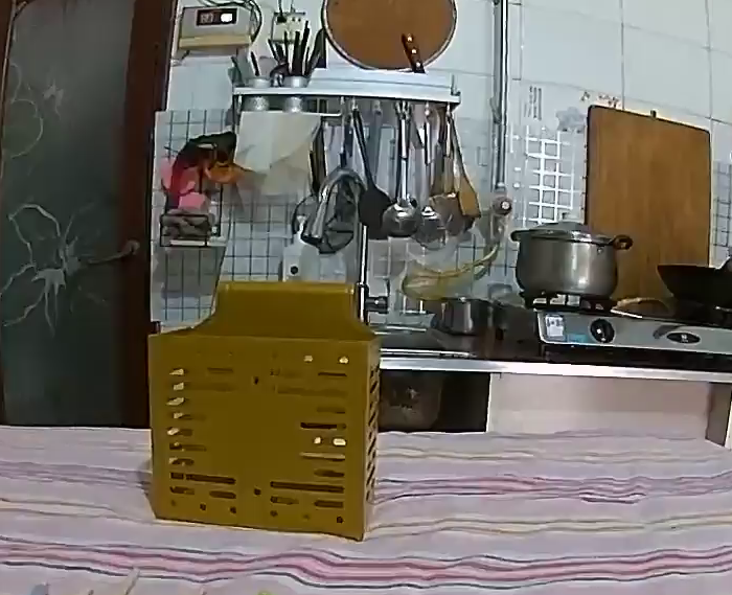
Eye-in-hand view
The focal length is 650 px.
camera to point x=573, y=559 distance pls The range from the camera to point x=573, y=559 is 36.0 centimetres.
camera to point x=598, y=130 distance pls The range from the camera to point x=598, y=130 is 179.3 centimetres.
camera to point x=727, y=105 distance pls The range from the camera to point x=727, y=105 is 184.2 centimetres.
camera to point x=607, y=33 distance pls The range from the camera to point x=607, y=33 is 180.2 centimetres.
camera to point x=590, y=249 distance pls The range from the camera to point x=590, y=249 is 139.6 centimetres.
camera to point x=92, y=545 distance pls The range from the camera to point x=92, y=545 is 36.3 centimetres.
